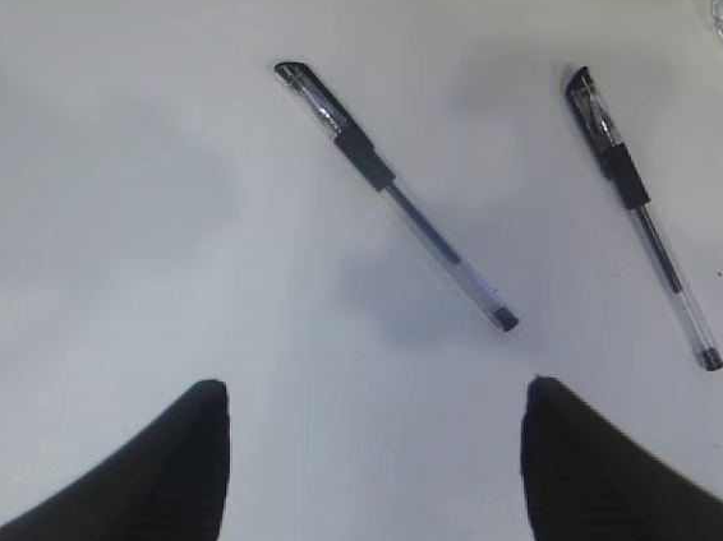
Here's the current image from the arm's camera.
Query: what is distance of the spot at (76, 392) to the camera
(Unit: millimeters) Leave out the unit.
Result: 251
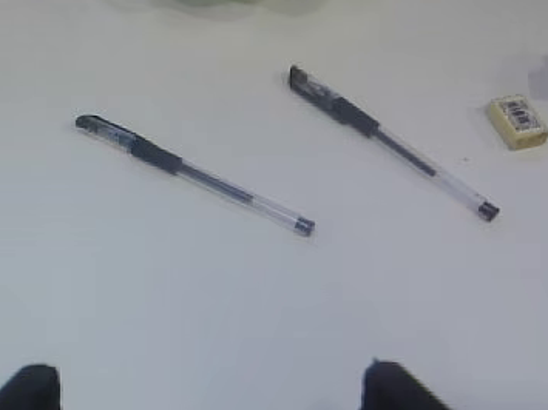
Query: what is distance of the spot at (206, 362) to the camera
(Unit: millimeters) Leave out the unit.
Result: 355
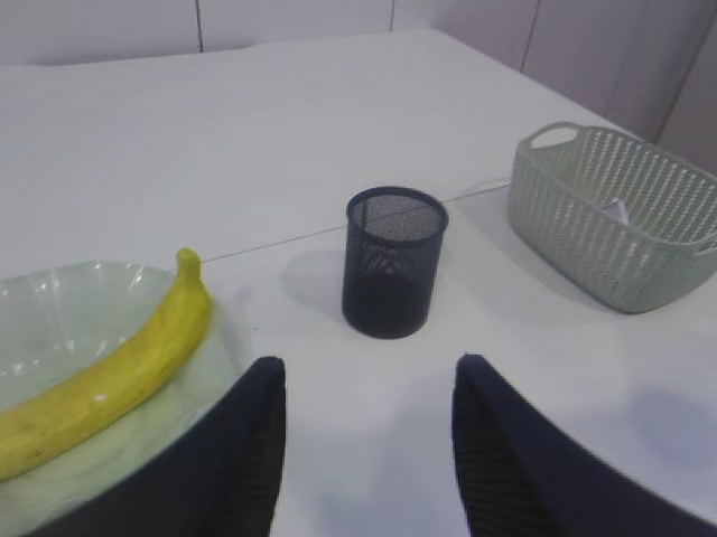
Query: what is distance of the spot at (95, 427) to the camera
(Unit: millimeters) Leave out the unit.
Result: 368
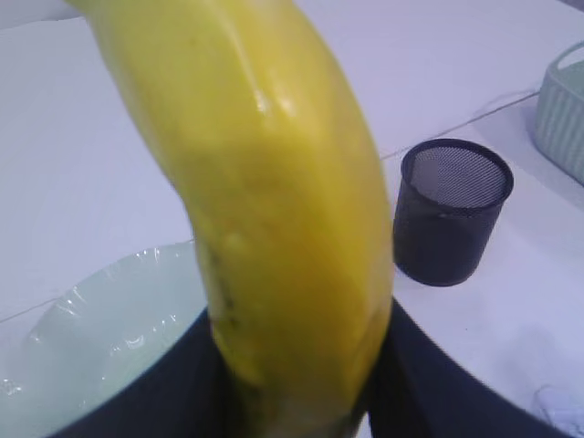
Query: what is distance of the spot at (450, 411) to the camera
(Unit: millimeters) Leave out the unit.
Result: 67
